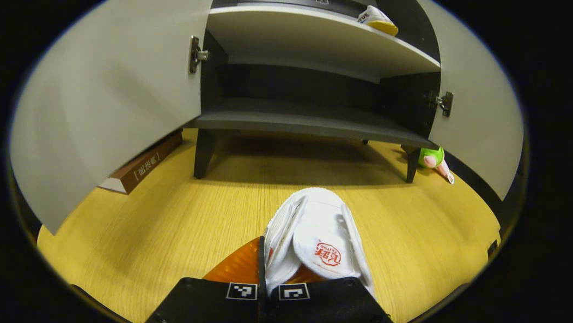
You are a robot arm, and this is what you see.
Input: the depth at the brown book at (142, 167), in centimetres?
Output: 24.0 cm
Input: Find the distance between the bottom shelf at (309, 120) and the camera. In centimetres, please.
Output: 24.7 cm
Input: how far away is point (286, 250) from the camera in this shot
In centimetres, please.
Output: 10.7 cm
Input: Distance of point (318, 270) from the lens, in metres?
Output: 0.088 m
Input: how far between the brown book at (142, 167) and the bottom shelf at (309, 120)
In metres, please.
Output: 0.307 m
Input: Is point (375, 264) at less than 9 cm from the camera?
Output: nope
